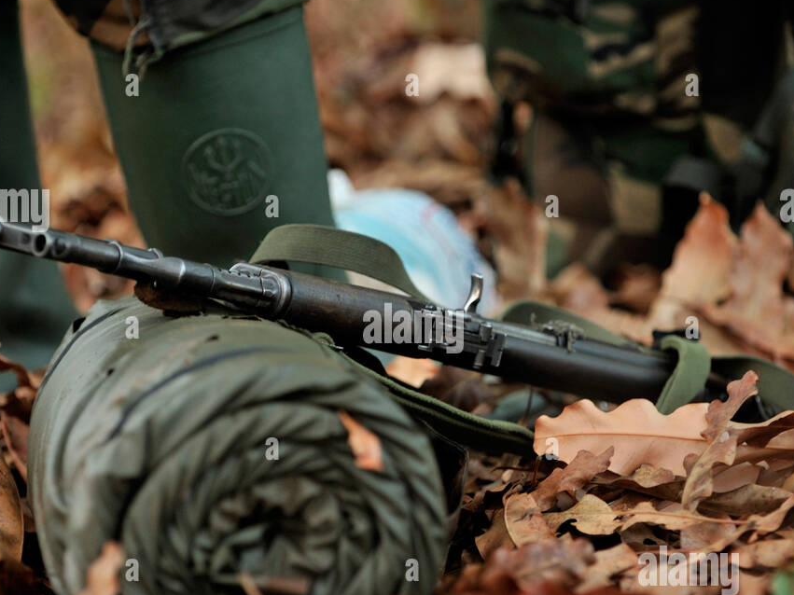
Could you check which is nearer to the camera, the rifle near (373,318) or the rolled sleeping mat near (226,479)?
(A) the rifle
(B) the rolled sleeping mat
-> B
